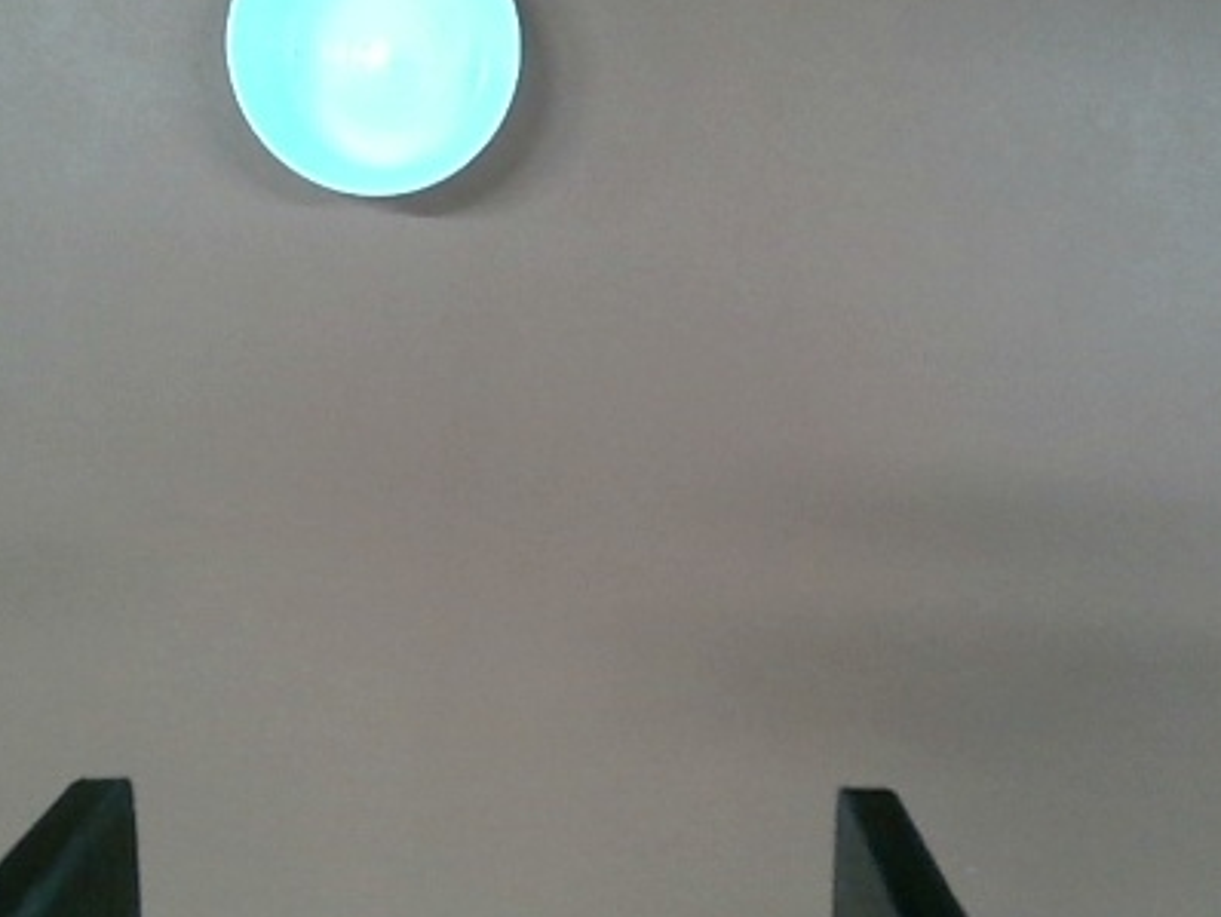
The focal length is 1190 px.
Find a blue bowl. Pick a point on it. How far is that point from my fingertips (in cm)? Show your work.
Where the fingertips would meet: at (497, 814), depth ≈ 16.4 cm
Blue bowl: at (372, 23), depth ≈ 51.6 cm
Ahead = object depth − fingertip depth = 51.6 − 16.4 = 35.2 cm
Right of the fingertips ≈ -7.7 cm
Down from the fingertips ≈ -21.6 cm
Total distance = √(ahead² + right² + down²) = √(35.2² + (-7.7)² + (-21.6)²) = 42.0 cm
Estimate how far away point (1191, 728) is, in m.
0.574
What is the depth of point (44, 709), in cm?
56.6
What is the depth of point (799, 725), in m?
0.571
